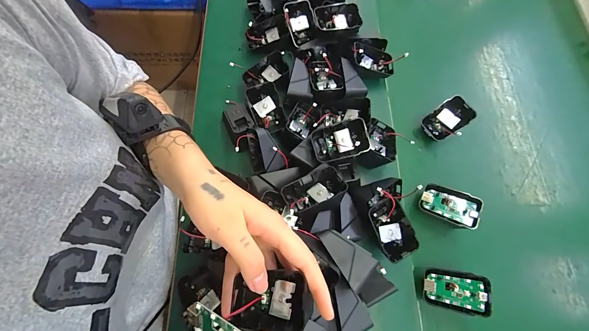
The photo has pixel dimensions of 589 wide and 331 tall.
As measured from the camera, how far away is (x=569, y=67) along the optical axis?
520mm

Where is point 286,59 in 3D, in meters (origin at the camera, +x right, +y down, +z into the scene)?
(-0.012, -0.159, 0.419)

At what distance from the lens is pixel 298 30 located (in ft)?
1.51

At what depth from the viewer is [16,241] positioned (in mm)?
170

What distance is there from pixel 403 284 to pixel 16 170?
358 millimetres

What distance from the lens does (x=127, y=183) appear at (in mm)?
246

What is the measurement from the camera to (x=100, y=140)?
22.3 centimetres

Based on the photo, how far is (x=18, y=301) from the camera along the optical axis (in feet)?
0.56

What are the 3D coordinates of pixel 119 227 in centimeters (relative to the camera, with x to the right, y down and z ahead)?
(-15.2, 5.4, 24.0)

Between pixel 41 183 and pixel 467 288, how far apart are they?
1.358 feet

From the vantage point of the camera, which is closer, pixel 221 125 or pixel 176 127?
pixel 176 127

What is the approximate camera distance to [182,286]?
325mm

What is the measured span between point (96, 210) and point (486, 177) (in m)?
0.48

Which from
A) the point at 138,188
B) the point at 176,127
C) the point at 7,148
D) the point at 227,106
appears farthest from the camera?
the point at 227,106

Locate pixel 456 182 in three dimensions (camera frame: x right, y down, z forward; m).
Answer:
(0.238, 0.025, 0.409)

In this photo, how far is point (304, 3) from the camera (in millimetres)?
443

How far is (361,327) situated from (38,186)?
0.996 ft

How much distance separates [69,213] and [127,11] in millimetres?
946

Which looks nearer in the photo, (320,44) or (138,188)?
(138,188)

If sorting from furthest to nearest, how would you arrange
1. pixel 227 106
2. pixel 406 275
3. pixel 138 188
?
1. pixel 227 106
2. pixel 406 275
3. pixel 138 188

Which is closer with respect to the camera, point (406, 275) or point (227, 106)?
point (406, 275)

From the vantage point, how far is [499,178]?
1.348 feet

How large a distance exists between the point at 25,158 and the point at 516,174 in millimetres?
549
